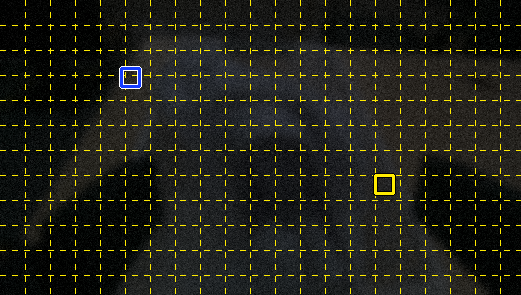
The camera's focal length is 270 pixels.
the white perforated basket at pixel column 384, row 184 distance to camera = 7 inches
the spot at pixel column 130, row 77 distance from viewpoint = 14 inches
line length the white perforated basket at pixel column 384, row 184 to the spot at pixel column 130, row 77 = 13 inches
